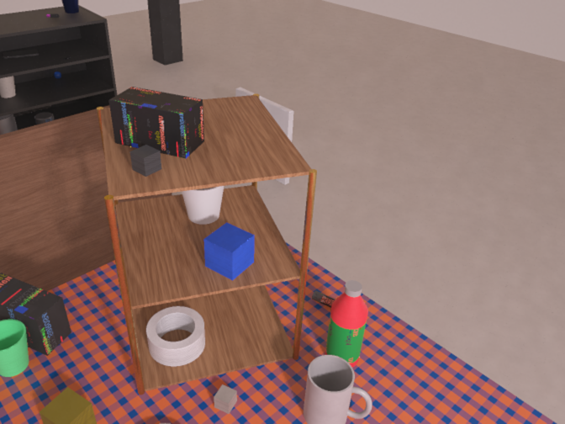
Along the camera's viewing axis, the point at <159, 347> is 955 millimeters out.
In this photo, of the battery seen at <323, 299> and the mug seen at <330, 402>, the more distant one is the battery.
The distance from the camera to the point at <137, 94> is 806 millimeters.
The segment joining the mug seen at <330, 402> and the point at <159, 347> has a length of 332 millimeters.
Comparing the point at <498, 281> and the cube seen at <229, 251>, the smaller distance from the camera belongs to the cube seen at <229, 251>.
